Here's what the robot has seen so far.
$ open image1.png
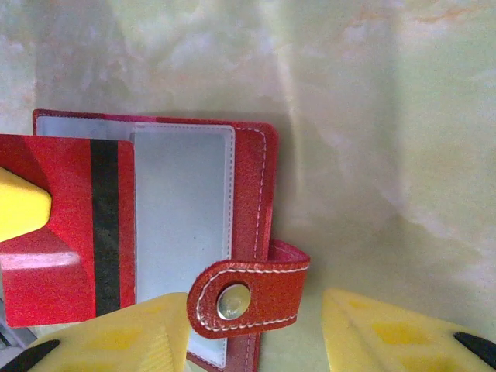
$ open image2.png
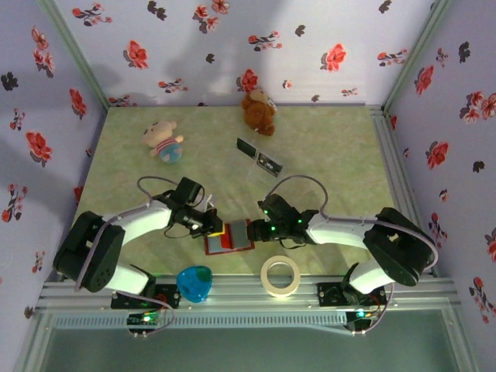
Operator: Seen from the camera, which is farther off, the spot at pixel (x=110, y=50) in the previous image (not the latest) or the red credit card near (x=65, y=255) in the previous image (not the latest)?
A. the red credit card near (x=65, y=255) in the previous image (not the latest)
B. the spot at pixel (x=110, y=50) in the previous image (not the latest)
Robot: B
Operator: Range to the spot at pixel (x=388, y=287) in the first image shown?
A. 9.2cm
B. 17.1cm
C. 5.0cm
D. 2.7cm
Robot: A
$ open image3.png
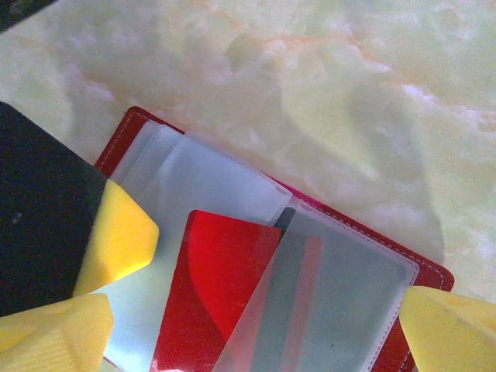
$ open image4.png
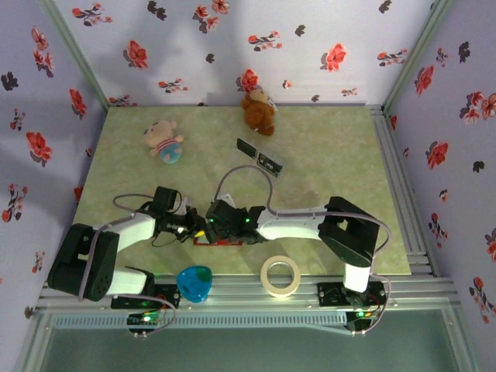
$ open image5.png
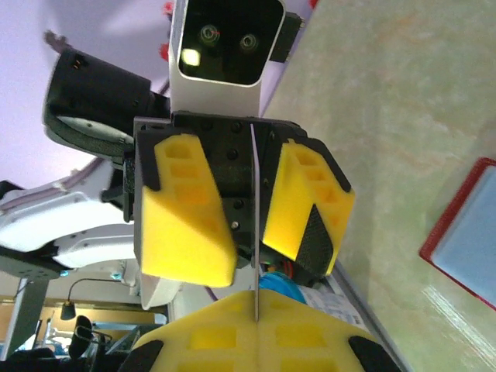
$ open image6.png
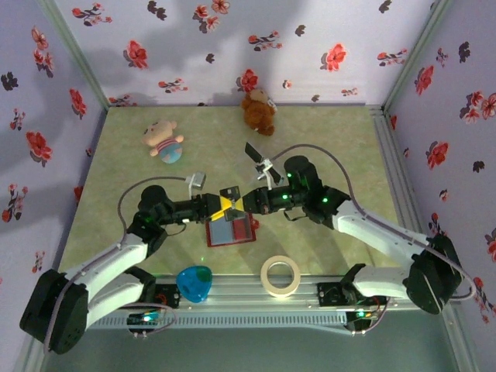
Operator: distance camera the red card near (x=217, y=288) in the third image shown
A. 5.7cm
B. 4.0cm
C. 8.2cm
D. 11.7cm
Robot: D
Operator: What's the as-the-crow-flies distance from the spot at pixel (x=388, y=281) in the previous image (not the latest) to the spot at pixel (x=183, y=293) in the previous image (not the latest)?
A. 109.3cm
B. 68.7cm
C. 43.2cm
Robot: B
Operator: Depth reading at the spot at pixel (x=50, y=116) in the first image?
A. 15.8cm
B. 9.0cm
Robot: A
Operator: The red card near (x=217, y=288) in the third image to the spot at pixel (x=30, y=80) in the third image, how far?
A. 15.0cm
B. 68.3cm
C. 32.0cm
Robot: A
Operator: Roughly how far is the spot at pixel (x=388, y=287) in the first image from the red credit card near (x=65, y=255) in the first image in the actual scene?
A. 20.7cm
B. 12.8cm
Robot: B
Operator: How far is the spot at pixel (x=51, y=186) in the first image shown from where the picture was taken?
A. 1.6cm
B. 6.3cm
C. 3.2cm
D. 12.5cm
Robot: D
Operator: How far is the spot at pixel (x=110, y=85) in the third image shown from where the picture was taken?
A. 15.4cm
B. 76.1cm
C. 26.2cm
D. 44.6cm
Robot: A
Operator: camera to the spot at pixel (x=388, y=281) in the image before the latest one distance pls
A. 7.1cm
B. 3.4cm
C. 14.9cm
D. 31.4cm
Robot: D
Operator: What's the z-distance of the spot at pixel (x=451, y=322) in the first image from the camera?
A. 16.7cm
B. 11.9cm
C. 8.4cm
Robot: C
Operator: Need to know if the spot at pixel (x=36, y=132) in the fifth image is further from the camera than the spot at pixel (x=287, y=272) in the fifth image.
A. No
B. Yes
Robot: B
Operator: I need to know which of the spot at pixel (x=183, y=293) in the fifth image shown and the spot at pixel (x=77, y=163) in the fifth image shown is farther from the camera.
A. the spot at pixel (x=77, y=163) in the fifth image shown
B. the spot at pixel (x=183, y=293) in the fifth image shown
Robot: B
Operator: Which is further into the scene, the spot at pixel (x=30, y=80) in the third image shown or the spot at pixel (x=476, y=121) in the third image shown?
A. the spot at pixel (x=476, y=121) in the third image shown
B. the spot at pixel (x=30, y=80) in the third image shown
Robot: B
